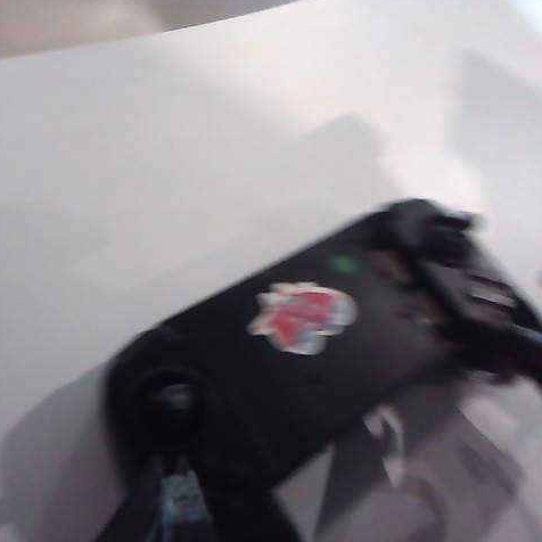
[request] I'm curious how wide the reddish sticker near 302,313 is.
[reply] 41 mm
